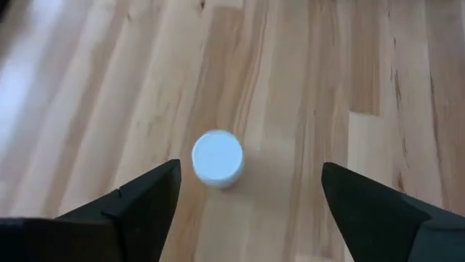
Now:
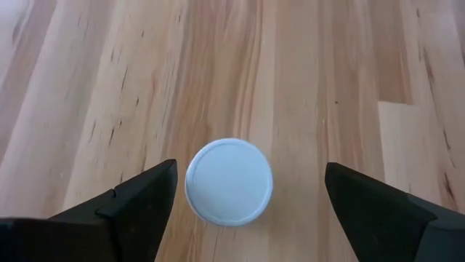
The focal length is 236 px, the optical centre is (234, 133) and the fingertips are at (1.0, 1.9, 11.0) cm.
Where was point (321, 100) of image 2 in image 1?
[302, 109]
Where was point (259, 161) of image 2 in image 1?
[235, 149]
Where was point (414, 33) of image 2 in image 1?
[388, 58]
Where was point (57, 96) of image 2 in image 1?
[116, 101]
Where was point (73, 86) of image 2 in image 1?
[127, 94]
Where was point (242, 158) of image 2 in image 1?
[224, 145]
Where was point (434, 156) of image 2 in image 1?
[391, 158]
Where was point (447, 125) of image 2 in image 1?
[407, 134]
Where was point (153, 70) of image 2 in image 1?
[180, 83]
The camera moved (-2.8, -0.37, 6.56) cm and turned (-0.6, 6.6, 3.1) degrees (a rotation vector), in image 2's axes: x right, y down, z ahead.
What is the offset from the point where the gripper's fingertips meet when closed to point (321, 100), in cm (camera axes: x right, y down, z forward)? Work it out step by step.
In image 1: (302, 109)
Lens distortion: small
With the camera's turn undone = (302, 109) rotated by (0.6, -6.6, -3.1) degrees = (272, 104)
Parallax in x = 272 − 321 = -49 px
Pixels from centre = 272 − 234 = 38 px
Depth = (focal length × move right − pixels from centre × move ahead) ÷ parallax = (236 × (-2.8) − 38 × 6.56) ÷ (-49) = (-660.8 − 249.28) ÷ (-49) = -910.08 ÷ (-49) = 18.6 cm
Right of the camera = (x − centre x) × depth ÷ focal length = (321 − 234) × 18.6 ÷ 236 = 6.9 cm
Down from the camera = (y − centre y) × depth ÷ focal length = (100 − 133) × 18.6 ÷ 236 = -2.6 cm
Offset = (right, down, depth) − fingertips = (6.9, -2.6, 18.6) − (1.0, 1.9, 11.0) = (5.9, -4.5, 7.6) cm
Would closing now pinch that exact spot? no
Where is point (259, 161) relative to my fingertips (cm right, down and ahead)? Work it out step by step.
In image 1: (235, 149)
Lens distortion: small
With the camera's turn undone = (235, 149) rotated by (0.6, -6.6, -3.1) degrees = (209, 147)
Parallax in x = 209 − 259 = -50 px
Pixels from centre = 209 − 234 = -25 px
Depth = (focal length × move right − pixels from centre × move ahead) ÷ parallax = (236 × (-2.8) − (-25) × 6.56) ÷ (-50) = (-660.8 − (-164)) ÷ (-50) = -496.8 ÷ (-50) = 9.9 cm
Right of the camera = (x − centre x) × depth ÷ focal length = (259 − 234) × 9.9 ÷ 236 = 1.0 cm
Down from the camera = (y − centre y) × depth ÷ focal length = (161 − 133) × 9.9 ÷ 236 = 1.2 cm
Offset = (right, down, depth) − fingertips = (1.0, 1.2, 9.9) − (1.0, 1.9, 11.0) = (0.0, -0.7, -1.1) cm
Would closing now pinch that exact spot? maybe
